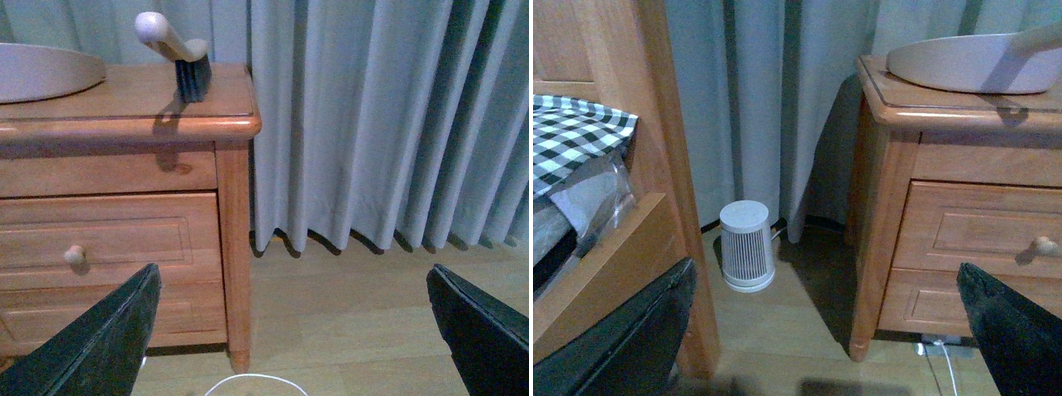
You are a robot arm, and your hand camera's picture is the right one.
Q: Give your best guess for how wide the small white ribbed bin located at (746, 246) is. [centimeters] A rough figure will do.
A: Approximately 11 cm
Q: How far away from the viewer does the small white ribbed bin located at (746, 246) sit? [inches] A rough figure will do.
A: Approximately 29 in
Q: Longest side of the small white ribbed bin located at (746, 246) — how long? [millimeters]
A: Approximately 219 mm
